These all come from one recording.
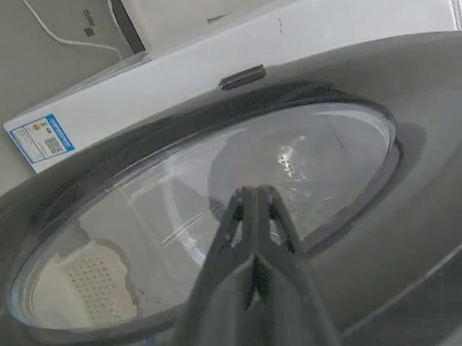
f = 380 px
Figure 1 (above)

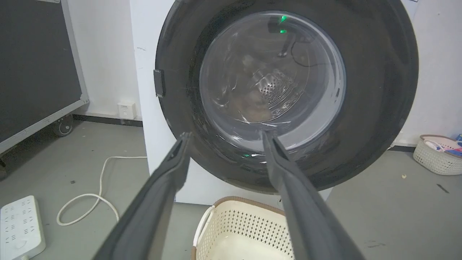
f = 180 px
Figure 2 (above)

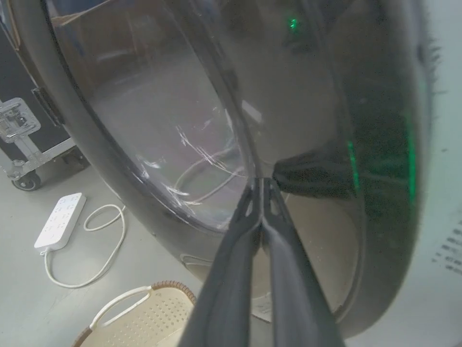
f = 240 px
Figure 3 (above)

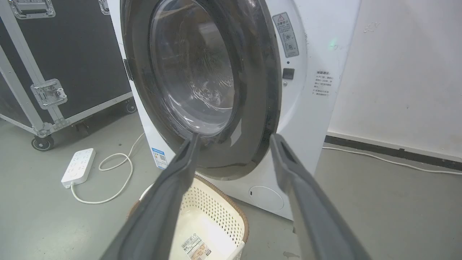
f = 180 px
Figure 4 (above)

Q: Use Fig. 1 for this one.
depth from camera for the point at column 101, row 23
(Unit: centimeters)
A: The distance from the camera to the point at column 101, row 23 comes out to 98.2 cm.
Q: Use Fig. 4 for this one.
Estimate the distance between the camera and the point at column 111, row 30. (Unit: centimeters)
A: Looking through the camera, the point at column 111, row 30 is about 104.1 cm away.
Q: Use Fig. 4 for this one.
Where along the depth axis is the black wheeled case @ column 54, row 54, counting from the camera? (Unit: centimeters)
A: Measured from the camera, the black wheeled case @ column 54, row 54 is 82.3 cm away.
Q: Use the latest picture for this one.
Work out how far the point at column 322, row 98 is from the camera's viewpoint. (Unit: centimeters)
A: The distance from the camera to the point at column 322, row 98 is 34.2 cm.
